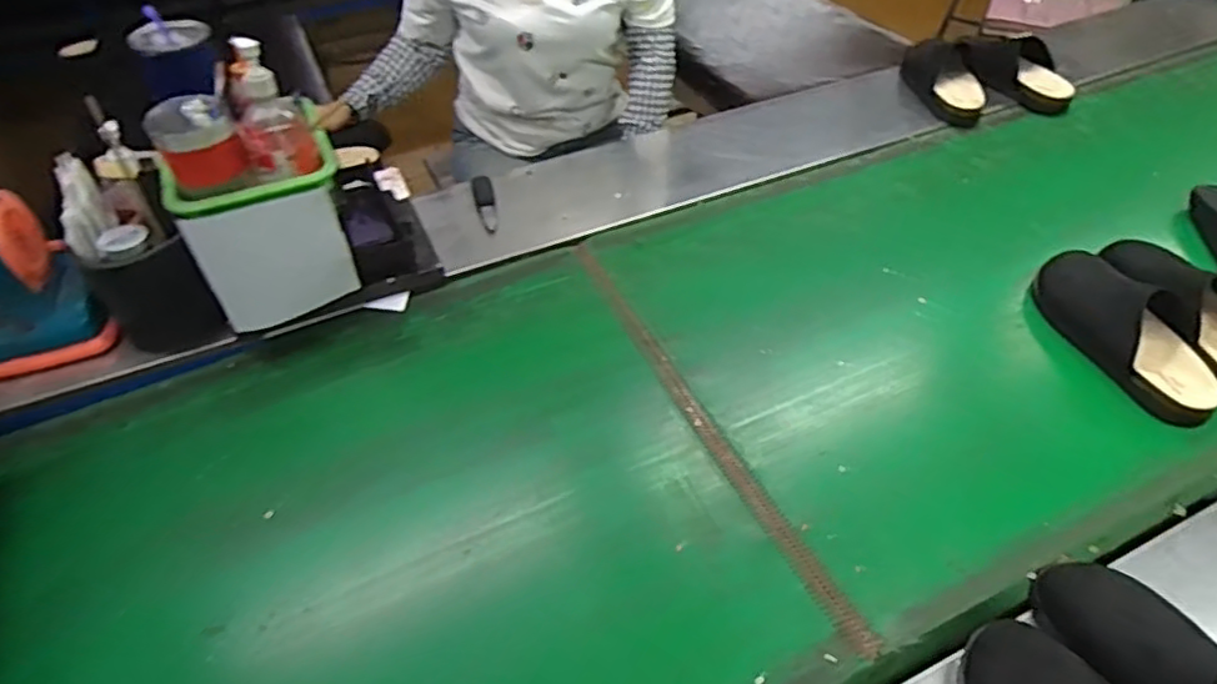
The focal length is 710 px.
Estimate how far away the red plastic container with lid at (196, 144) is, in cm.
86.4
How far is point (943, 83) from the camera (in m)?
1.42
